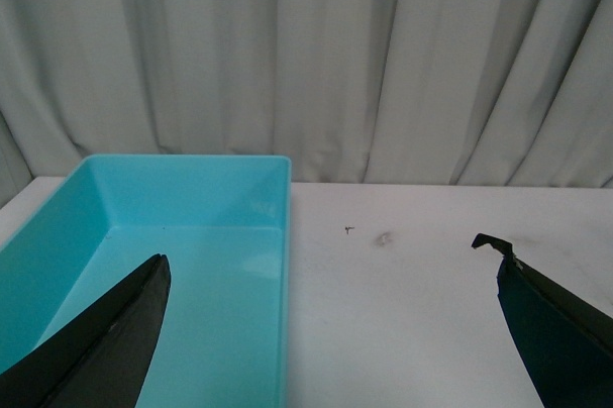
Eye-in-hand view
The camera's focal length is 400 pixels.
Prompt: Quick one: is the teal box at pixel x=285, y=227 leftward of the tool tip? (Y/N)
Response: Y

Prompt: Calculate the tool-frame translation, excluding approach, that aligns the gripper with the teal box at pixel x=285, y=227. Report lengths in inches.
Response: left by 0.5in, down by 6.8in

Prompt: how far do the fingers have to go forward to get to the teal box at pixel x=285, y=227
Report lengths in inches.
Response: roughly 9.3in

